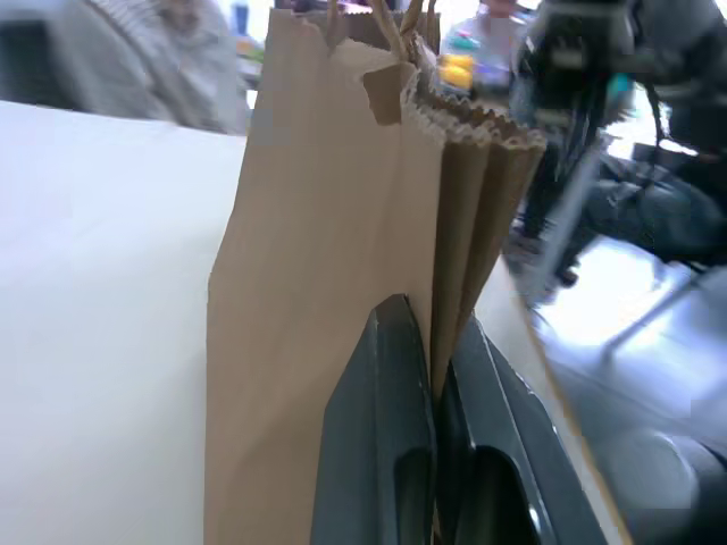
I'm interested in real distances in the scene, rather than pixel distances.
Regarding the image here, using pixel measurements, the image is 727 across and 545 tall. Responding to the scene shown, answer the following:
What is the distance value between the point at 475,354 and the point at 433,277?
0.01 m

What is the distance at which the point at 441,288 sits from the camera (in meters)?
0.07

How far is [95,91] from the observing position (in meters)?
0.83

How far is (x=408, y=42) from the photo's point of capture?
10.2 cm

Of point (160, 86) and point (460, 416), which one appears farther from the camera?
point (160, 86)

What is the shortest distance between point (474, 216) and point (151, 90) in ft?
3.07

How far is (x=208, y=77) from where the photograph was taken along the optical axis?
3.024 feet

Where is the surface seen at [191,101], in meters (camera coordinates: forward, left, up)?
(0.909, 0.350, 0.352)

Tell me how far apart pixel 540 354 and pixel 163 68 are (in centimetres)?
86.5

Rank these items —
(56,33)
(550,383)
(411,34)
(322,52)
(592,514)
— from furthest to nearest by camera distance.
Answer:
(56,33)
(550,383)
(322,52)
(411,34)
(592,514)

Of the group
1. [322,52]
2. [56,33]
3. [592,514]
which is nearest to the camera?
[592,514]

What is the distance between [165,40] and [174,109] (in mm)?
134

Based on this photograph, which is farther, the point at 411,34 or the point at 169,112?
the point at 169,112

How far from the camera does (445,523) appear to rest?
66 mm

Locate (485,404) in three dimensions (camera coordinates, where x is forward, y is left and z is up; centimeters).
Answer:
(6.3, -1.7, -1.8)

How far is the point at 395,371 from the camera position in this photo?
0.06 m

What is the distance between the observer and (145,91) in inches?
32.60

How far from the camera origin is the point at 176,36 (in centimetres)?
86.9

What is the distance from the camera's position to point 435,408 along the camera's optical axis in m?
0.07

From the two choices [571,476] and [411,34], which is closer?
[571,476]

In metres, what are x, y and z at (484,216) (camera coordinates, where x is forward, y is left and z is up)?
(0.065, -0.018, 0.008)

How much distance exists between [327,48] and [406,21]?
1.87 inches

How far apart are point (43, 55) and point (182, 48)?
10.02 inches
